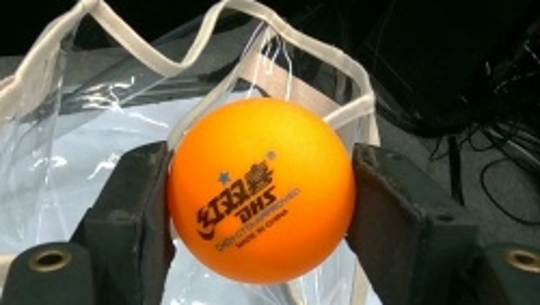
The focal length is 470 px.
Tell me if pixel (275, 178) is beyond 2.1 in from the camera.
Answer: Yes
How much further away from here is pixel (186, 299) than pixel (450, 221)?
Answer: 10.7 in
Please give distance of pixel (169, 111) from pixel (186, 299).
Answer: 7.4 in
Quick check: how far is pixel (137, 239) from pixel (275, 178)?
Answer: 1.1 in
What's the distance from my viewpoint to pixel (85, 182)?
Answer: 14.9 in
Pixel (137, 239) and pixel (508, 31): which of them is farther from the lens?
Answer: Pixel (508, 31)
